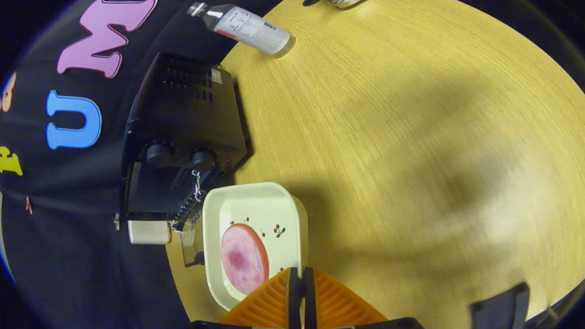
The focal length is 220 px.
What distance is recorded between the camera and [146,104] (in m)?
0.228

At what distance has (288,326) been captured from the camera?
2.72 inches

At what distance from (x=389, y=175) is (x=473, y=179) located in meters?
0.082

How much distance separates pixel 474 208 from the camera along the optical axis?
13.1cm

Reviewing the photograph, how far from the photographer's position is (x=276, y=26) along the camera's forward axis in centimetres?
29.2

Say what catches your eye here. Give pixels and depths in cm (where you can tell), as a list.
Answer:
- cream square plate (254, 201)
- plastic bottle (244, 28): 26.5 cm
- black toaster oven (181, 128): 25.0 cm
- wood-grain worktop (433, 135): 16.6 cm

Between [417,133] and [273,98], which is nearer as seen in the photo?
[417,133]

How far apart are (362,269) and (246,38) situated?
0.396m

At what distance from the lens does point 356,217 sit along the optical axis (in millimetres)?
209

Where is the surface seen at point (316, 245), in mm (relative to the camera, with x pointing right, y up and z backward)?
(28, -108, -237)

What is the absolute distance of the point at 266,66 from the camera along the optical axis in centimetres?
36.3

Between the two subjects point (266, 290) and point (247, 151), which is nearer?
point (266, 290)

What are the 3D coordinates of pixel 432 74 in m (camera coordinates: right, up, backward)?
(0.137, 0.108, -0.168)

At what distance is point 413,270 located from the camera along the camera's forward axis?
156 mm

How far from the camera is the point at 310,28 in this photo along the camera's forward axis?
0.981 ft

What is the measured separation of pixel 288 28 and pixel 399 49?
24.7 centimetres

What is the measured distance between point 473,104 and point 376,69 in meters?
0.117

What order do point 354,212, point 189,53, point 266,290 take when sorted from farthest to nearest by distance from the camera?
point 189,53
point 354,212
point 266,290
